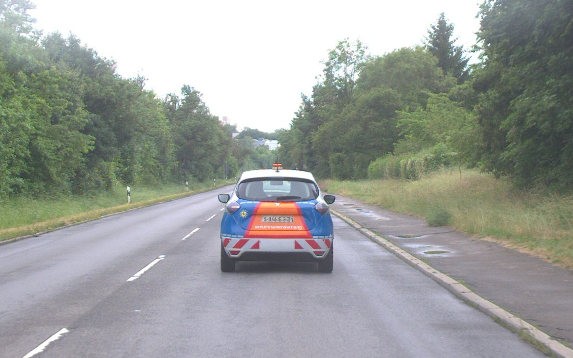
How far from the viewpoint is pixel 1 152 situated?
51120mm

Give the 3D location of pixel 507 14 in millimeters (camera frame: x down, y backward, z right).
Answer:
(-4277, -36440, 5798)

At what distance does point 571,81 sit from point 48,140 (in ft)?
103

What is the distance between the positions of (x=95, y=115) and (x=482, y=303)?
47.9m

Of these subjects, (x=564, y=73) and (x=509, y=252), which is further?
(x=564, y=73)

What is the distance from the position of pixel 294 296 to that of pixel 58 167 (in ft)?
148

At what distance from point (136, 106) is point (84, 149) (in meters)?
12.7

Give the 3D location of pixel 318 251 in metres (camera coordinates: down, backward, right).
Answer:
(1.03, -19.79, 0.46)

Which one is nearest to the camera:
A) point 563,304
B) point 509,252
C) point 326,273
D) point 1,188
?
point 563,304

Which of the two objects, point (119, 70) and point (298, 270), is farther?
point (119, 70)

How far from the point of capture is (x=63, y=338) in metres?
12.5

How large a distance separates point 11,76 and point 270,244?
117ft

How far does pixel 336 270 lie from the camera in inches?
784

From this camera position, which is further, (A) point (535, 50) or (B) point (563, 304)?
(A) point (535, 50)

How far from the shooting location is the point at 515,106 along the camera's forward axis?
43165 millimetres

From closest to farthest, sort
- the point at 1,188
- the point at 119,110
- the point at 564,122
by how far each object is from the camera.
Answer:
the point at 564,122 → the point at 1,188 → the point at 119,110

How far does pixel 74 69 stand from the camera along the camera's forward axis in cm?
6805

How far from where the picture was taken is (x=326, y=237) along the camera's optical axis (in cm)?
1979

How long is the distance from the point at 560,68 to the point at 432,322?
21.5 meters

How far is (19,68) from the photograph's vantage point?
55485 mm

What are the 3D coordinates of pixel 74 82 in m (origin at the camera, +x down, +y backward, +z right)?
(-4.32, -62.65, -9.56)

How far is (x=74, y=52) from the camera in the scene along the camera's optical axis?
7460 cm

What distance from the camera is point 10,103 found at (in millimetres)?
51084
